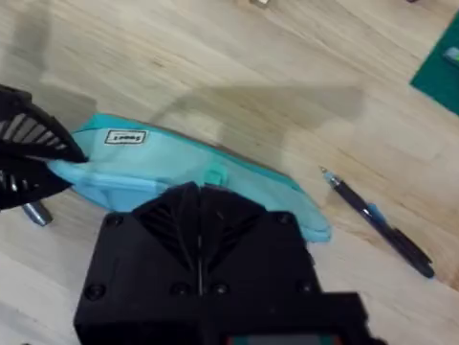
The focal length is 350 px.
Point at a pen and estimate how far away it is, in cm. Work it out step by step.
Position in the image: (414, 255)
Edge pixels: (328, 170), (433, 274)
Size in pixels = sqrt((433 - 328)^2 + (274 - 170)^2) = 148 px
True size ≈ 13.8 cm
Distance from the camera = focal length * true size / size in pixels = 350 * 13.8 / 148 = 32.6 cm
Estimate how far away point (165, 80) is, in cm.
32.6
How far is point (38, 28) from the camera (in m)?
0.33
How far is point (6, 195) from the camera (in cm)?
23.6
